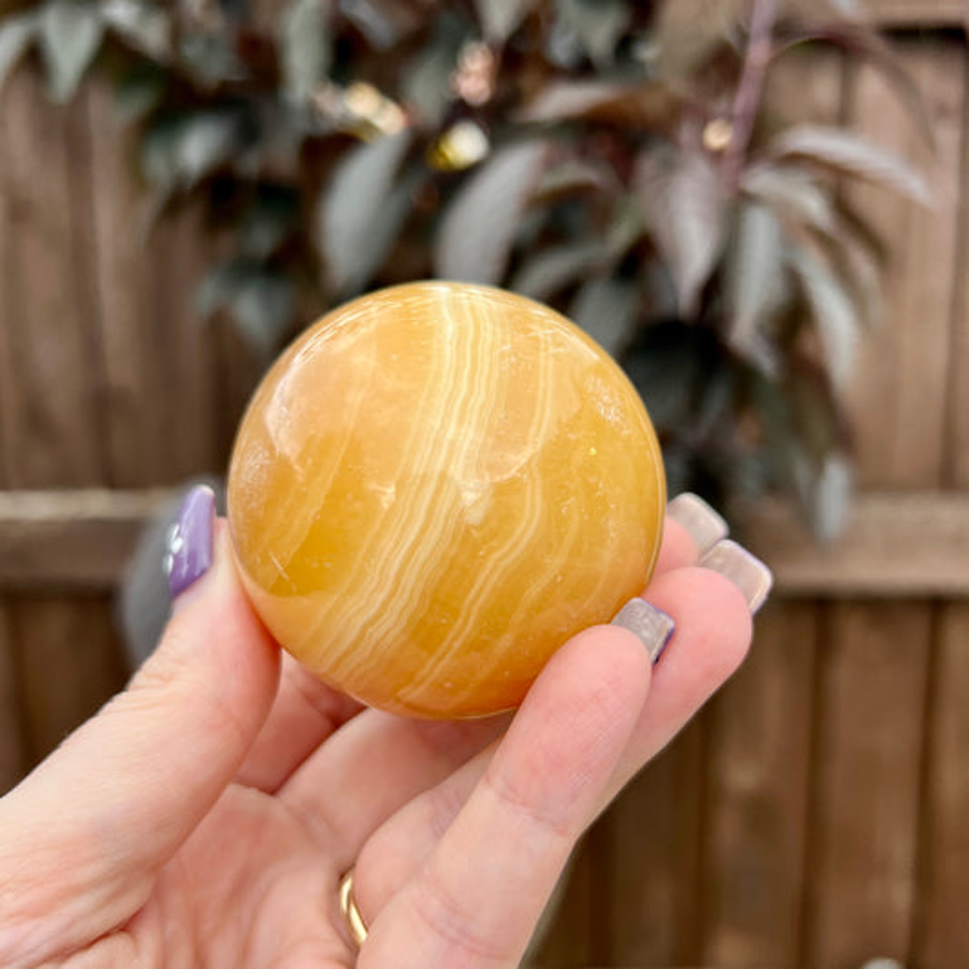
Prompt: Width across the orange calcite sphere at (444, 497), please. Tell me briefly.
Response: Close to 65 millimeters.

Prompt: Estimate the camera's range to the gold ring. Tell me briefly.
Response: Somewhere near 226 millimeters.

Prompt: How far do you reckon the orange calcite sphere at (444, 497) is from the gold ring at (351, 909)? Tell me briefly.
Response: Around 77 millimeters.

